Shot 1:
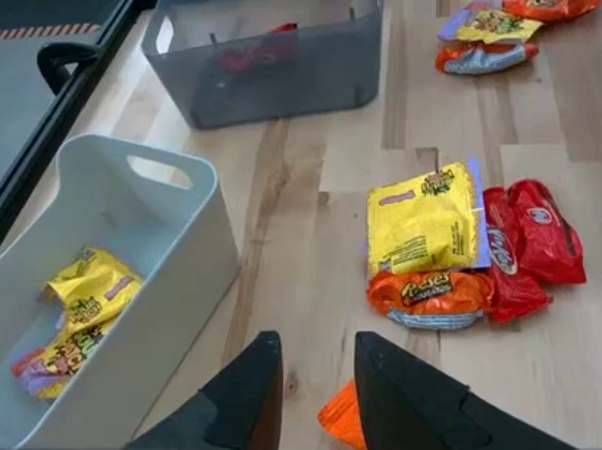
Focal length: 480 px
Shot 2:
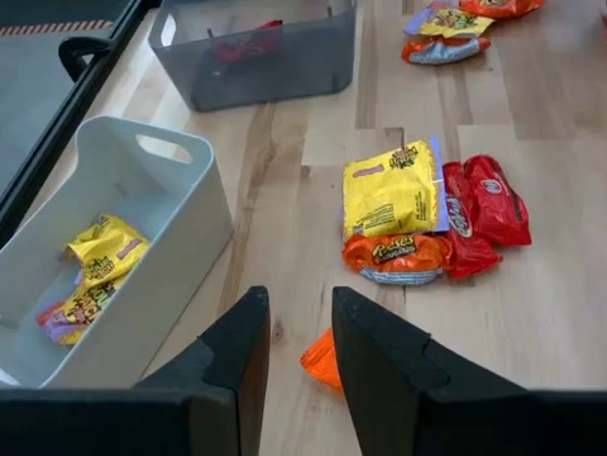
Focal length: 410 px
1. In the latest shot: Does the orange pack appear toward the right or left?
right
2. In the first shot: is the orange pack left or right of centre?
right
